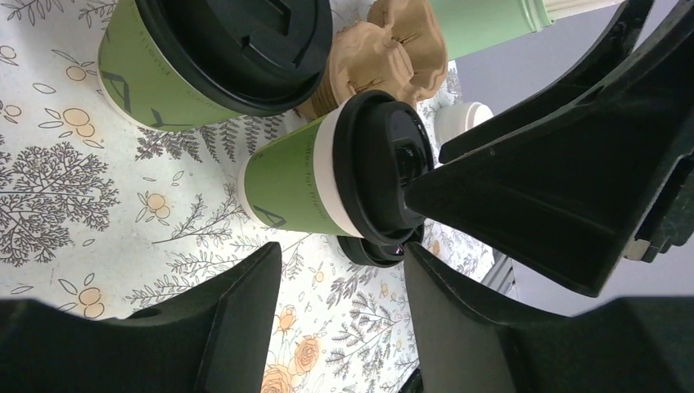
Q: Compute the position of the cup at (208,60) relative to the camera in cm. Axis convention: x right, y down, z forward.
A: (-5.2, -5.1, 12.8)
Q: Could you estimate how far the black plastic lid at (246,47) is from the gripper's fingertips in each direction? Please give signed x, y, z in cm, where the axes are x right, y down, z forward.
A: (-3.3, -7.2, -2.8)
